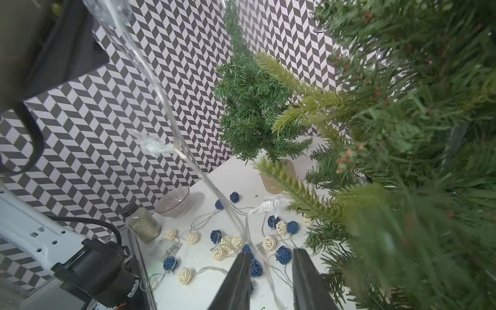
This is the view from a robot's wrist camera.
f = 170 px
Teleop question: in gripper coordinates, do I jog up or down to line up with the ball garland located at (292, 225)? Go down.
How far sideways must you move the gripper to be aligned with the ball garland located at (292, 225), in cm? Close to 8.9 cm right.
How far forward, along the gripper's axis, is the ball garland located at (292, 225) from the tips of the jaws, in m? Still 0.227 m.
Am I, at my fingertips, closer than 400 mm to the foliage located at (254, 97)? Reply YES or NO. YES
